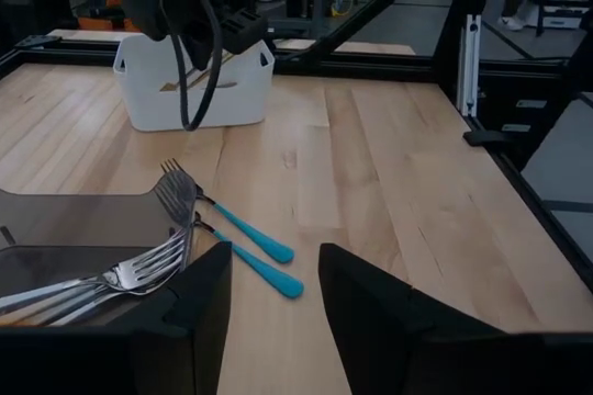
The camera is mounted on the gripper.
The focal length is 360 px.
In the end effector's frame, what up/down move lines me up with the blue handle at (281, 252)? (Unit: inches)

Down by 3.7 inches.

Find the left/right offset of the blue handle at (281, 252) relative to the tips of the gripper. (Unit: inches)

Right by 0.7 inches.

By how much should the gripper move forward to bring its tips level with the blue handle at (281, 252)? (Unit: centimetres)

Roughly 18.2 centimetres.

